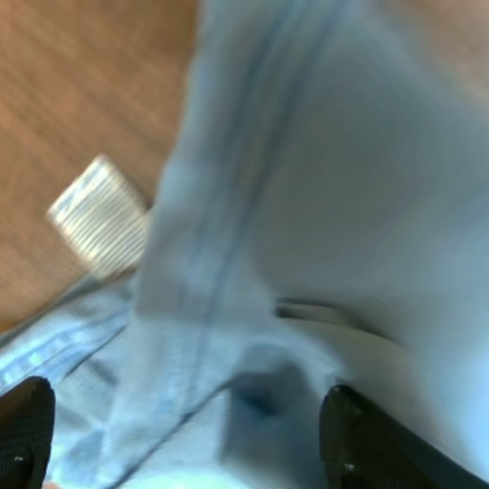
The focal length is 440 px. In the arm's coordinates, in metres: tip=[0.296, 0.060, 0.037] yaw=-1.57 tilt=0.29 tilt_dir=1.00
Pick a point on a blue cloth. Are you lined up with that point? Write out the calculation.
Blue cloth: at (356, 198)
Spot straight below the gripper: (216, 327)
Error right in the picture: about 0.035 m
Error up in the picture: about 0.038 m
Picture right, in the arm's axes = (cos(yaw), sin(yaw)) = (cos(-1.57), sin(-1.57)) = (0.001, -1.000)
Picture up, in the arm's axes = (-sin(yaw), cos(yaw)) = (1.000, 0.001)
Move = error right * picture right + error up * picture up = 0.035 * (0.001, -1.000) + 0.038 * (1.000, 0.001) = (0.038, -0.035) m
New position = tip + move = (0.296, 0.060) + (0.038, -0.035) = (0.334, 0.025) m
Distance to move = sqrt(0.038^2 + (-0.035)^2) = 0.052 m
Lined up (within 0.02 m)? 0.052 >= 0.02, so no
